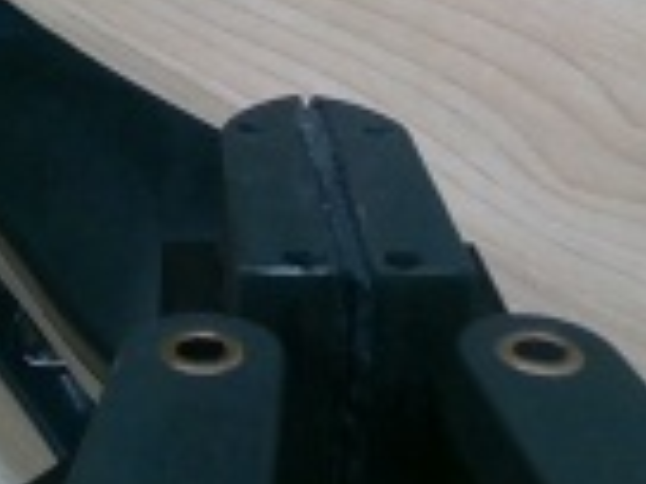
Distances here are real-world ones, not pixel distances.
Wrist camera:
The straight-line distance between the spot at column 54, row 16 and the spot at column 634, row 429 is 26.9 centimetres.
Between the spot at column 634, row 429 and the spot at column 619, row 102, the one that comes first in depth is the spot at column 634, row 429.
Measured from the camera, the spot at column 54, row 16 is 30.0 centimetres away.
As for the spot at column 615, row 272 and the spot at column 325, row 73, the farther away is the spot at column 325, row 73.
